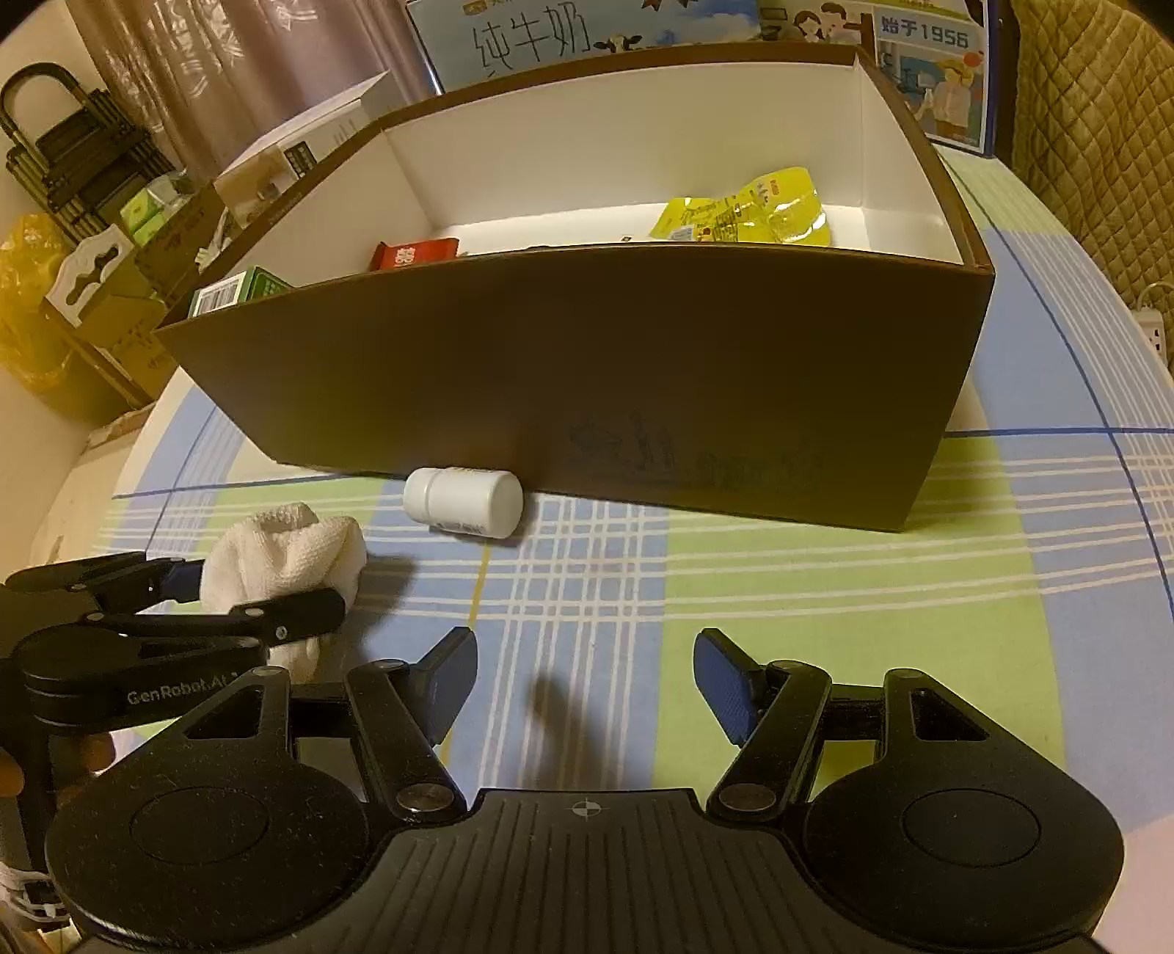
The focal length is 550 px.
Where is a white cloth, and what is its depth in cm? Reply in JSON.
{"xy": [279, 551], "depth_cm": 19.0}
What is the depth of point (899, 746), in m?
0.06
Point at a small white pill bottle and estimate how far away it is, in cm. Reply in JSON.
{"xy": [450, 498], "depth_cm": 21.6}
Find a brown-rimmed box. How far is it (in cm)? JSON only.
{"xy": [792, 382], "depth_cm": 13.6}
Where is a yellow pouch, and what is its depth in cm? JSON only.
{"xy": [776, 207], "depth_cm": 26.6}
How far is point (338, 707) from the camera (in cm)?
8.4
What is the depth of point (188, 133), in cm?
107.5
